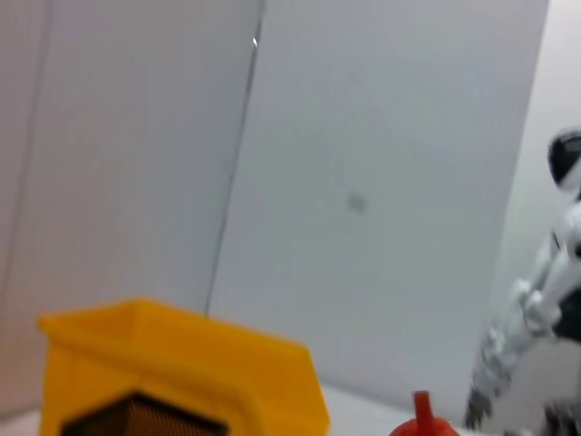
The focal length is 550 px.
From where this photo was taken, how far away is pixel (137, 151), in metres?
Its depth is about 0.627 m.
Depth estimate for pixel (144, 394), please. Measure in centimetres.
About 36.0 cm from the camera.
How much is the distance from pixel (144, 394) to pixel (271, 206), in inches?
Estimated: 19.9 in.
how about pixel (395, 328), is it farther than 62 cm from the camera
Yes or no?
yes
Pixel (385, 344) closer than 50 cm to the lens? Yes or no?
no
